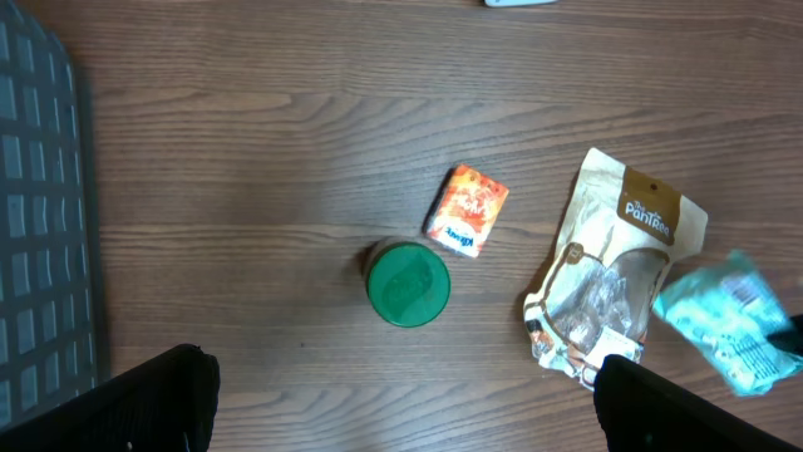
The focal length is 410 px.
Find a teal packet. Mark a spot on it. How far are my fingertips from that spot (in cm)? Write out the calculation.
Where the fingertips would meet: at (399, 371), depth ≈ 9.5 cm
Teal packet: at (720, 306), depth ≈ 32.2 cm
Ahead = object depth - fingertip depth = 32.2 - 9.5 = 22.7 cm
Right of the fingertips ≈ 25.4 cm
Down from the fingertips ≈ 3.0 cm
Distance = sqrt(ahead^2 + right^2 + down^2) = sqrt(22.7^2 + 25.4^2 + 3.0^2) = 34.2 cm
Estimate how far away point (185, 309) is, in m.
0.378
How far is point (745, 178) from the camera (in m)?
0.445
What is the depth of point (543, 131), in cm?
41.3
